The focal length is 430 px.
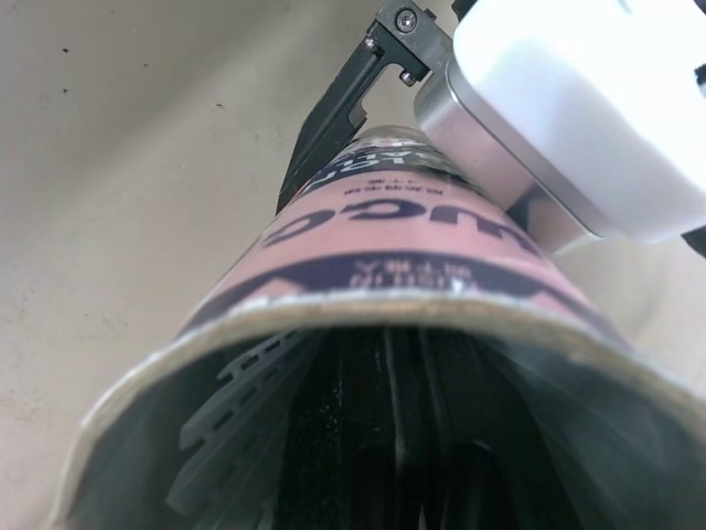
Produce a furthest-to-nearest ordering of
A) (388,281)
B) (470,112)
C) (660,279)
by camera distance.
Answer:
(660,279), (470,112), (388,281)

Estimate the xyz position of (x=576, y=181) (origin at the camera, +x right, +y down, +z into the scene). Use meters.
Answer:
(0.033, -0.013, 0.063)

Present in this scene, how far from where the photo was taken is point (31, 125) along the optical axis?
14.8 centimetres

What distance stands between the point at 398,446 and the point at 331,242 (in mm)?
28

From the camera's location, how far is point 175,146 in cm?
16.2

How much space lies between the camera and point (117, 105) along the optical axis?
6.17 inches

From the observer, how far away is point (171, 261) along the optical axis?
161 mm

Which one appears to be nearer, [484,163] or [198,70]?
[484,163]

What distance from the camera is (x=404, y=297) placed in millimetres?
41

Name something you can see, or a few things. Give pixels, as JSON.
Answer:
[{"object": "pale ribbed skirt", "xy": [234, 411]}]

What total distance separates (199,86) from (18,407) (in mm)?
131

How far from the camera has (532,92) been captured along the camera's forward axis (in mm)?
61

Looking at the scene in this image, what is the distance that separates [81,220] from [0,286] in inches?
1.32

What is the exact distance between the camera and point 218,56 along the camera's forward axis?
0.17 meters

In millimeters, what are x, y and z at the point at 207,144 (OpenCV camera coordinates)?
(-57, -47, 166)

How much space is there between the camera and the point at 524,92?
6.1 cm

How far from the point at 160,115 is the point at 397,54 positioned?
0.319 feet

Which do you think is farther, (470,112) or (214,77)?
(214,77)
